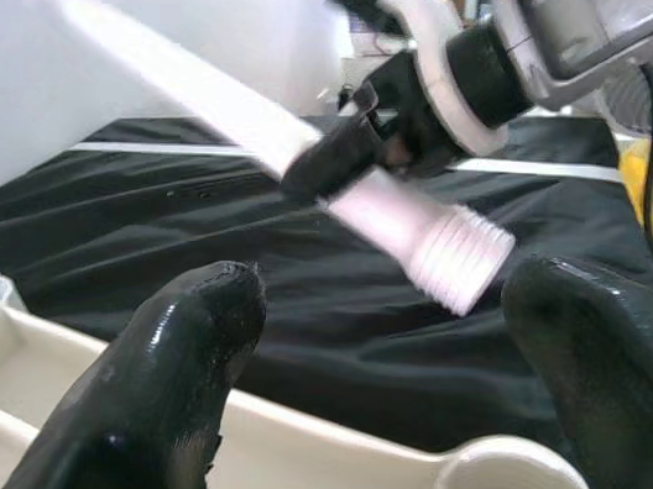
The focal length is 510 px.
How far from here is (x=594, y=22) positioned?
0.172m

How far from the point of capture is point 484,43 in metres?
0.191

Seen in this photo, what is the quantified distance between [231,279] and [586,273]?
0.191 ft

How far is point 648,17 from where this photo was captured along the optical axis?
0.164 metres

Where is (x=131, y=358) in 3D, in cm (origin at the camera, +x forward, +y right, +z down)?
(6.3, -2.4, 1.4)

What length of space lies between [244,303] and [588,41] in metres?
0.158

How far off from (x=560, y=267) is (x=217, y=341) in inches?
2.24

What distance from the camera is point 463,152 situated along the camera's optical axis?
8.30 inches

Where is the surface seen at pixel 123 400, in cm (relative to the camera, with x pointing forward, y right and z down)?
(5.9, -2.4, 1.8)

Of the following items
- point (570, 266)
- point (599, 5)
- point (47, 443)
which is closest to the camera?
point (47, 443)

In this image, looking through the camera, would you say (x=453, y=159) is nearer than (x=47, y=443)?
No

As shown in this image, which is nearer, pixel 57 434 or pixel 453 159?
pixel 57 434

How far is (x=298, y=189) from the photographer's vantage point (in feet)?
0.728

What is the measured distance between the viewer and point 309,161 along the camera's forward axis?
21.5cm

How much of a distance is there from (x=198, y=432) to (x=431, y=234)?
159 millimetres

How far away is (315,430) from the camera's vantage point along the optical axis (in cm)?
25.3

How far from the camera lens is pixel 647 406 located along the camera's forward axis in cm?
6.2

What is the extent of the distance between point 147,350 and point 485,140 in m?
0.176

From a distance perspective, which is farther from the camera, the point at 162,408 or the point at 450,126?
the point at 450,126

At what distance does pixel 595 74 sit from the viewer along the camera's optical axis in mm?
177

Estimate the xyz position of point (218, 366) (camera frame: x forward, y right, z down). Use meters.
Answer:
(0.076, -0.016, 0.018)

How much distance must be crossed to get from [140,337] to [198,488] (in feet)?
0.077

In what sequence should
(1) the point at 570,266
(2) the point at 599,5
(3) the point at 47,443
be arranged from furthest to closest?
(2) the point at 599,5
(1) the point at 570,266
(3) the point at 47,443
